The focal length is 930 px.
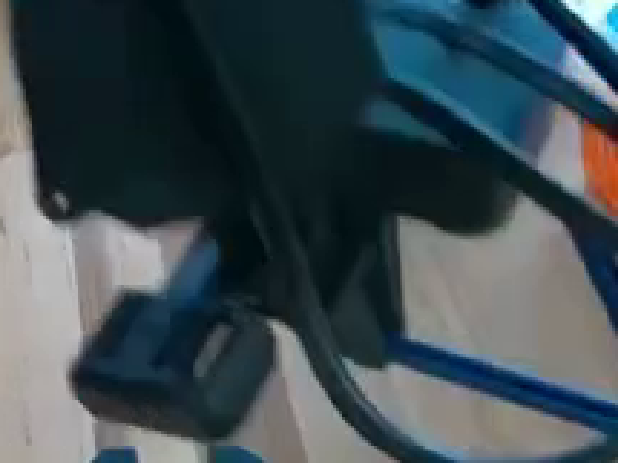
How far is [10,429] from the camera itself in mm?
405

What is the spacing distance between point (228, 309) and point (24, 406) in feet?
0.693

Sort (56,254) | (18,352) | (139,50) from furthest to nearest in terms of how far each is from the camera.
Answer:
1. (56,254)
2. (18,352)
3. (139,50)

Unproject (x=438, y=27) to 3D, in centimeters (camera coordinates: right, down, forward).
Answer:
(2.9, -4.8, 24.0)

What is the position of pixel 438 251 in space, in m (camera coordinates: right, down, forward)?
(0.057, 0.010, 0.454)

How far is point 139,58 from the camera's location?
15.8 cm

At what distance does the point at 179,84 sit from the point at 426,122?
8.1cm

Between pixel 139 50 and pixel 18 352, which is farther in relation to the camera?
pixel 18 352

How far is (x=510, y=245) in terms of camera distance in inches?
17.83

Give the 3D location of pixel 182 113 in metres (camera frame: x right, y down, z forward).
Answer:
(-0.022, -0.021, 0.166)

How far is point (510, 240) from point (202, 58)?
0.315 meters

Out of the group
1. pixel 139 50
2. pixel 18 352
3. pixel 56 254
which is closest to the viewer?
pixel 139 50

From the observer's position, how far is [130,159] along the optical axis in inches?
6.52

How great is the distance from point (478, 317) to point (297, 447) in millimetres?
99

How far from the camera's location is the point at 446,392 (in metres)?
0.410

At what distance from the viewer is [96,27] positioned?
0.503 ft

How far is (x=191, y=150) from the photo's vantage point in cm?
17.0

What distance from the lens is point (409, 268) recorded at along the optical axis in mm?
449

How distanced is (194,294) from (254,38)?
0.101m

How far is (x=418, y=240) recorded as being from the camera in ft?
1.502

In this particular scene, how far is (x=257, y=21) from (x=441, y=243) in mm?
304

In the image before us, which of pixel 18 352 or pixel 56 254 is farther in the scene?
pixel 56 254
